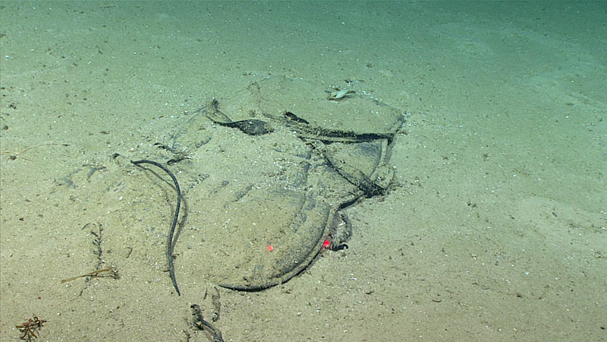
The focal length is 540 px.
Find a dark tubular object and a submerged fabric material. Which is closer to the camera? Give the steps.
Dark tubular object: pixel (174, 220), depth ≈ 106.7 cm
Submerged fabric material: pixel (262, 179), depth ≈ 118.0 cm
Comparison: 106.7 < 118.0
Closer to the camera: dark tubular object
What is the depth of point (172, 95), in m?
1.472
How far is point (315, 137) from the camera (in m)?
1.304
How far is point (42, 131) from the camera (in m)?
1.326
